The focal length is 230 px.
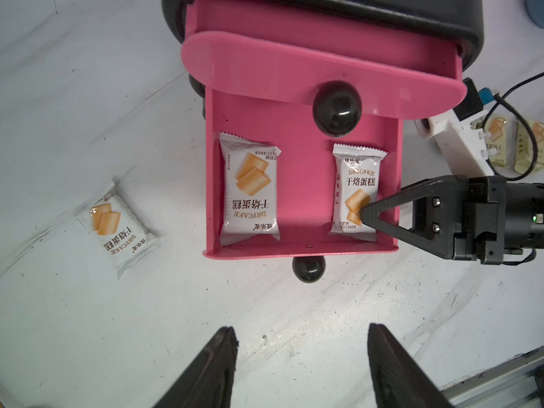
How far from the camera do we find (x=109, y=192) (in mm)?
264

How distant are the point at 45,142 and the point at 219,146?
0.683 feet

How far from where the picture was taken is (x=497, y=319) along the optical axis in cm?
30.8

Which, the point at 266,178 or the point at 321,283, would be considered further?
the point at 321,283

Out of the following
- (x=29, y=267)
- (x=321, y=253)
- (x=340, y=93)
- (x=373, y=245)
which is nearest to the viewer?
(x=340, y=93)

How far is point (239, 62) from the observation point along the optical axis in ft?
0.40

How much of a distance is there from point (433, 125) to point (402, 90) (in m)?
0.09

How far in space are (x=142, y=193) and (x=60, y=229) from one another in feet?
0.28

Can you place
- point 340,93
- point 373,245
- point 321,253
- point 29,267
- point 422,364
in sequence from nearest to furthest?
point 340,93
point 321,253
point 373,245
point 29,267
point 422,364

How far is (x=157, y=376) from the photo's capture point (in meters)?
0.27

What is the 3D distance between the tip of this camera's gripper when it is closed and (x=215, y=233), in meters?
0.11

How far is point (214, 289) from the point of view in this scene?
27.6cm

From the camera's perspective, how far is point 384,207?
0.20 metres

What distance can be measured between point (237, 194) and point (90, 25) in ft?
0.87

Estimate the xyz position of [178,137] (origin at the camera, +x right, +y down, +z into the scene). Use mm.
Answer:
(-109, -73, 281)

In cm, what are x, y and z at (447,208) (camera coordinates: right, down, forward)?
(14.8, 0.4, 18.0)

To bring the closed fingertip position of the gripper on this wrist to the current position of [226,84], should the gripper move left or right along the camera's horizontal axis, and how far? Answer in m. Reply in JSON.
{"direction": "left", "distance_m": 0.036}

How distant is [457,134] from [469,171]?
0.04m

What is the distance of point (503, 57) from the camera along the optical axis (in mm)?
328

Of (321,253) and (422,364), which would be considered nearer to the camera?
(321,253)

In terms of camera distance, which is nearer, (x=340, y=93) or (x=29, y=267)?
(x=340, y=93)

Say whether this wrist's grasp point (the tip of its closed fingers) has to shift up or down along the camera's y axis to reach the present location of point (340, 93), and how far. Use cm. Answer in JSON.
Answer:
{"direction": "up", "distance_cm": 10.9}

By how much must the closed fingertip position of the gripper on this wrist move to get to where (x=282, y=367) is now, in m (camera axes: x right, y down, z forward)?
(0.005, 0.137, 0.184)

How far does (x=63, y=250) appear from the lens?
0.26m

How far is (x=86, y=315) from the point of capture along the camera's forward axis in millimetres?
263

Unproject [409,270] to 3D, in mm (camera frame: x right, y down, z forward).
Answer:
(190, 86, 300)

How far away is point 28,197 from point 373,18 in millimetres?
353
